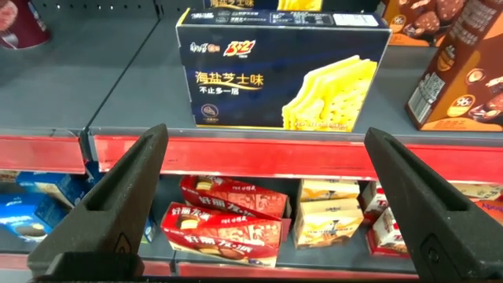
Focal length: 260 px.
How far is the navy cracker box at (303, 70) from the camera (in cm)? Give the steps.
Actual size ≈ 15.1 cm
Opposite edges: (184, 67), (374, 73)
Size in the image = √((374 − 184)² + (73 − 67)²) = 190 px
Distance from the camera = focal length × actual size ÷ size in the image = 260 × 15.1 ÷ 190 = 20.7 cm
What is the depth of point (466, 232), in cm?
6.8
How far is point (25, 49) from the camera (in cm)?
36.6
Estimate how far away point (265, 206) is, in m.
0.516
